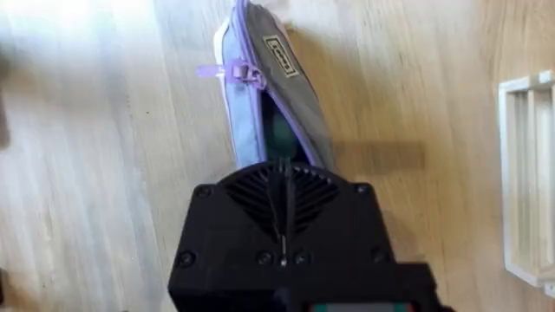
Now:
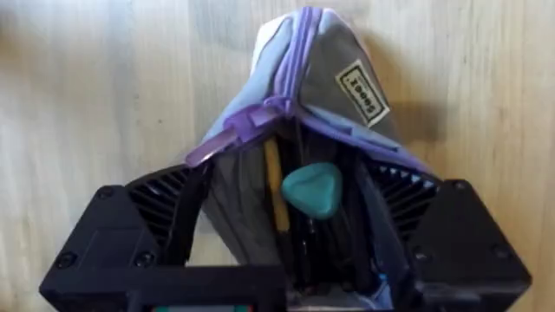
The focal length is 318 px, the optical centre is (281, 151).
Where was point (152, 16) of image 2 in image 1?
[131, 34]
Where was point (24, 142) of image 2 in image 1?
[40, 149]
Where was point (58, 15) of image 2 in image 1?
[58, 45]
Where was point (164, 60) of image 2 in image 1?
[144, 65]
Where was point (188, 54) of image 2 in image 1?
[162, 57]
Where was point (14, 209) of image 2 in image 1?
[37, 207]
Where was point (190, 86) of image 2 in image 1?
[167, 81]
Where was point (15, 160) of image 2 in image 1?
[34, 166]
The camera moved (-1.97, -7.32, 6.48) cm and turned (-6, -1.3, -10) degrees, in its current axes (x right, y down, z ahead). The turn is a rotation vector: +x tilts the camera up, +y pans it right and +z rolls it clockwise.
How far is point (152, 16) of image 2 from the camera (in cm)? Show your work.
Match in image 1: (131, 34)
Lens distortion: small
Without the rotation = (131, 34) rotated by (6, 1.3, 10) degrees = (159, -29)
Shift in y = -29 − 16 = -45 px
Pixels from centre = -29 − 151 = -180 px
Depth = (focal length × move down − pixels from centre × move ahead) ÷ shift = (318 × (-7.32) − (-180) × 6.48) ÷ (-45) = (-2327.76 − (-1166.4)) ÷ (-45) = -1161.36 ÷ (-45) = 25.8 cm
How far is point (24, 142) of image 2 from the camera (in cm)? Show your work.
Match in image 1: (40, 149)
Lens distortion: small
Without the rotation = (40, 149) rotated by (6, 1.3, 10) degrees = (55, 75)
Shift in y = 75 − 142 = -67 px
Pixels from centre = 75 − 151 = -76 px
Depth = (focal length × move down − pixels from centre × move ahead) ÷ shift = (318 × (-7.32) − (-76) × 6.48) ÷ (-67) = (-2327.76 − (-492.48)) ÷ (-67) = -1835.28 ÷ (-67) = 27.4 cm
